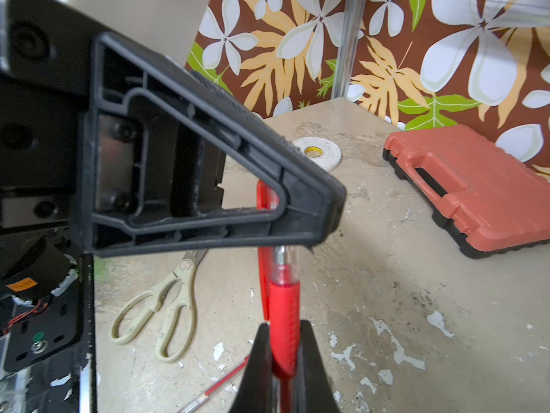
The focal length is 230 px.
The camera is separated from the point at 309,167 by 6.6 cm.
The distance between the lens and the red pen at 284,304 is 7.5 cm.
Seen from the camera, the point at 23,92 lies at a depth of 6.2 cm.
